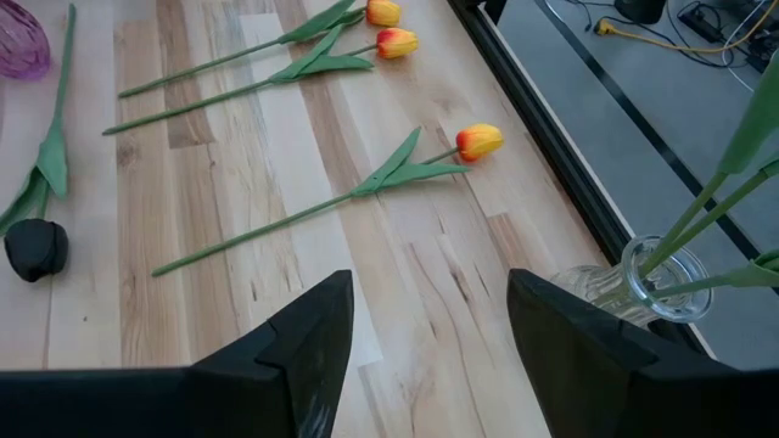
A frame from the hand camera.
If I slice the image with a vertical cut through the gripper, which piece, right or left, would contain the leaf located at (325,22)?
left

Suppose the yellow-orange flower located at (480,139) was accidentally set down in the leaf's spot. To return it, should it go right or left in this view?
right

